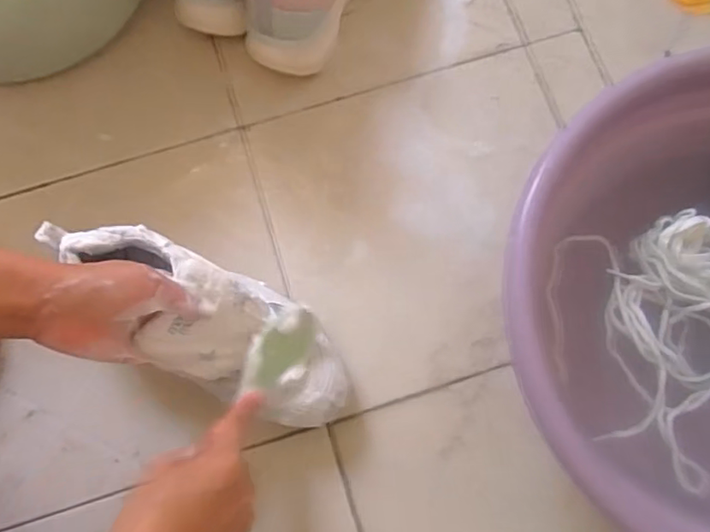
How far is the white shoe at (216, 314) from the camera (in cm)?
44.3
